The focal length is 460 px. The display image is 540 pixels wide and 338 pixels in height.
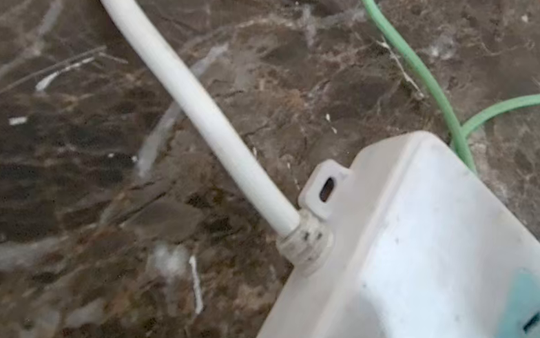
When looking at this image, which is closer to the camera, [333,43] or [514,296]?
[514,296]

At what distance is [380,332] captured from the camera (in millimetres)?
101

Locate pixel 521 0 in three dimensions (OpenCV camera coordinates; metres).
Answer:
(0.112, -0.069, 0.188)

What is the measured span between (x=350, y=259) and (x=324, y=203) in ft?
0.075

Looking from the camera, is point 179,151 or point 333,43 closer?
point 179,151

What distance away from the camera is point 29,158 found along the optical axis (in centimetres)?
10.8

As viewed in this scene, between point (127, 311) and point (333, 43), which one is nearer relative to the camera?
point (127, 311)

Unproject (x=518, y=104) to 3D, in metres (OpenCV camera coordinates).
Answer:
(0.096, -0.023, 0.167)

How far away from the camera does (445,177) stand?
11.5cm

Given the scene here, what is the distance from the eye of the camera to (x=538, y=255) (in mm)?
125

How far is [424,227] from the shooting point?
0.110 metres

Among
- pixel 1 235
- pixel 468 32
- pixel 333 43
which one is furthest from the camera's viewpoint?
pixel 468 32

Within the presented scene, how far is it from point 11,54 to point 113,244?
0.152 ft

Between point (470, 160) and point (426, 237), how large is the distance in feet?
0.185

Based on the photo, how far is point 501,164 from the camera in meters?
0.168

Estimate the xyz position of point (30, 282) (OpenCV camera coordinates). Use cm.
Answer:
(-4.9, 2.1, 10.5)

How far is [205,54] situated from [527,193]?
0.131 metres

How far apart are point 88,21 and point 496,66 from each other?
0.485ft

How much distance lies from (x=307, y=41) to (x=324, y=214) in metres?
0.052

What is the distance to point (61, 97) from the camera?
0.111 metres

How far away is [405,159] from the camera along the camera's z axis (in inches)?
4.42

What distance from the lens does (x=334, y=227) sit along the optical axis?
0.114 metres

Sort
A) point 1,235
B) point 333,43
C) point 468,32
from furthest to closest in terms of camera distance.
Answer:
point 468,32
point 333,43
point 1,235
